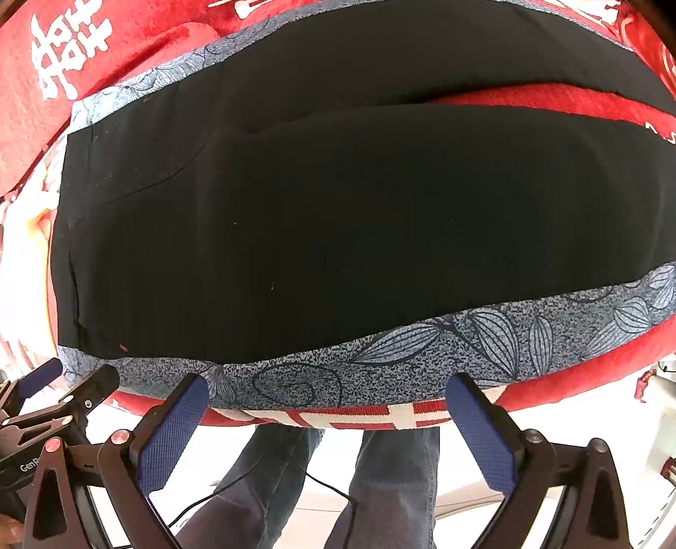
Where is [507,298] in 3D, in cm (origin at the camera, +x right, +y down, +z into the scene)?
(9.2, 1.1, 13.3)

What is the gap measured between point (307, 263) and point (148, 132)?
0.221m

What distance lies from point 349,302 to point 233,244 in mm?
76

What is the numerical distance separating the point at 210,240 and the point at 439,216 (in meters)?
0.135

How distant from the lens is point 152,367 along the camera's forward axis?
0.568ft

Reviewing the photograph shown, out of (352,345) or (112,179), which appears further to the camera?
(112,179)

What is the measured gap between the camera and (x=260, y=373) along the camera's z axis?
15.4cm

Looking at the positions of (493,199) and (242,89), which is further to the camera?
(242,89)

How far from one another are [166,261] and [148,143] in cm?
13.1

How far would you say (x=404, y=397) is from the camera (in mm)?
153

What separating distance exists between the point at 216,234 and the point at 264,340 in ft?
0.237

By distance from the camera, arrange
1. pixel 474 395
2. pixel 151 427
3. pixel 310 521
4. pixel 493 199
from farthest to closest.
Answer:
1. pixel 310 521
2. pixel 493 199
3. pixel 474 395
4. pixel 151 427

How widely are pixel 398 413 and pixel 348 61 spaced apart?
0.860ft

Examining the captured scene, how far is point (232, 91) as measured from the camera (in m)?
0.190

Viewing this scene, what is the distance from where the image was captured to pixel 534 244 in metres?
0.127

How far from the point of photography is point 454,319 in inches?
5.43

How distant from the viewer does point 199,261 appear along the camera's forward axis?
0.543 feet

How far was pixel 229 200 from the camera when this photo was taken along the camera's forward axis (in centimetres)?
16.3

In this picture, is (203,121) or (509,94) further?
(203,121)

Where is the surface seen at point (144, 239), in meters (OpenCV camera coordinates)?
(-0.150, -0.030, 0.182)

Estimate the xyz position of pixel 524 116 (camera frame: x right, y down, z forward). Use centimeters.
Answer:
(11.3, -9.8, 12.3)

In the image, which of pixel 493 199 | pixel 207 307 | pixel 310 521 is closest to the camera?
pixel 493 199

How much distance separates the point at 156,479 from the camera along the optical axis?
0.058m
